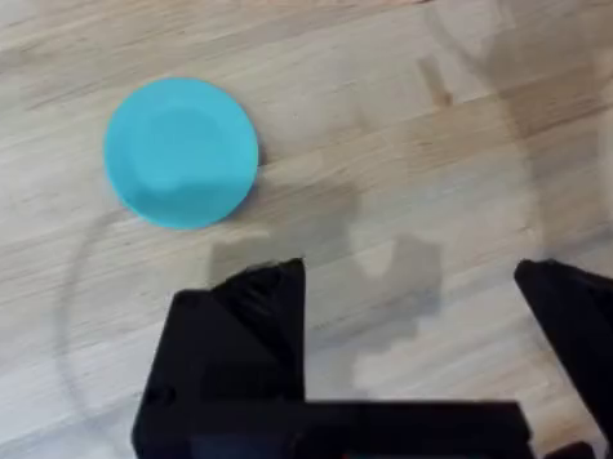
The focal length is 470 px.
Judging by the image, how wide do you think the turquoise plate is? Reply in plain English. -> My estimate is 116 millimetres.
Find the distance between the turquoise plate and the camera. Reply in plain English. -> 363 millimetres from the camera.
